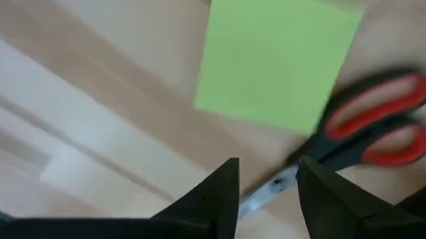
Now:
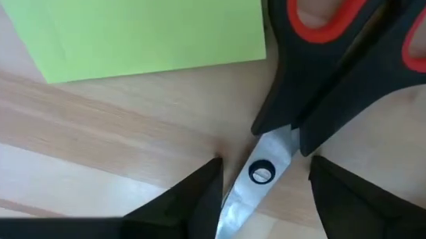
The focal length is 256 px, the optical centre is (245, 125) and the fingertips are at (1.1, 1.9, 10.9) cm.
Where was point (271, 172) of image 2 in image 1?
[281, 187]
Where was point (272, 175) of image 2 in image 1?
[281, 189]
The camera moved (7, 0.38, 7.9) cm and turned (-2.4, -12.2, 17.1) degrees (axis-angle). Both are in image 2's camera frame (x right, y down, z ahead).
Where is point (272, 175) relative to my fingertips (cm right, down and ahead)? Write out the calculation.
Same point in image 1: (281, 189)
Lens distortion: small
Corrected for the turn = (281, 189) rotated by (2.4, 12.2, -17.1) degrees = (355, 159)
Disparity in x = 355 - 272 = 83 px
Pixels from centre = 355 - 245 = 110 px
Depth = (focal length · move right - pixels from centre · move ahead) / disparity = (256 · 7 - 110 · 7.9) / 83 = (1792 - 869) / 83 = 923 / 83 = 11.1 cm
Right of the camera = (x - centre x) · depth / focal length = (272 - 245) · 11.1 / 256 = 1.2 cm
Down from the camera = (y - centre y) · depth / focal length = (175 - 125) · 11.1 / 256 = 2.2 cm
Offset = (right, down, depth) - fingertips = (1.2, 2.2, 11.1) - (1.1, 1.9, 10.9) = (0.1, 0.3, 0.2) cm
Would the fingertips close on that exact spot? yes
